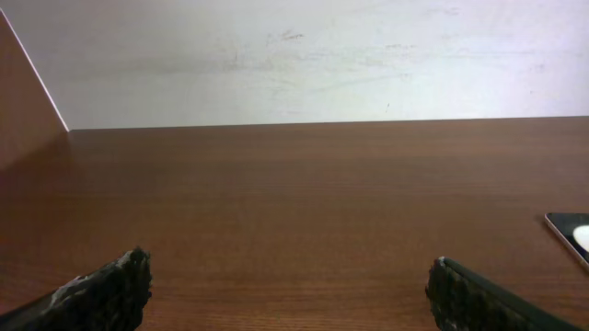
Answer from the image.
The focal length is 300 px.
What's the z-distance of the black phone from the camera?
About 332 mm from the camera.
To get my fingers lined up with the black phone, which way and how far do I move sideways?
It comes to 308 mm right.
